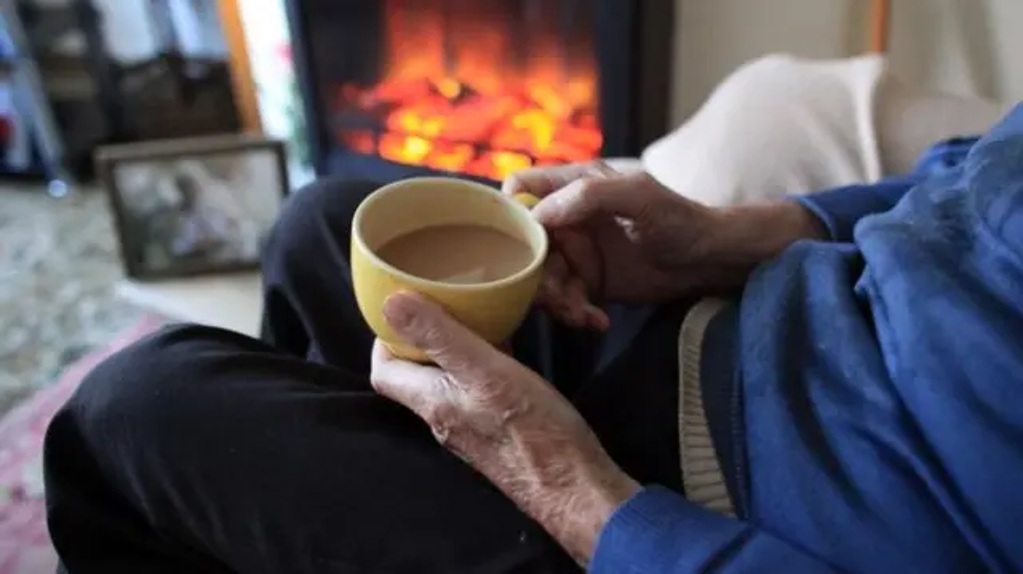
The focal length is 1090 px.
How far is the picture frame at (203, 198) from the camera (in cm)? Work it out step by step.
Opposite edges: (98, 173), (286, 173)
Physical size ≈ 29.8 cm
Size in the image = 286 - 98 = 188 px
Distance = focal length × physical size / size in the image = 1090 × 29.8 / 188 = 172.8 cm
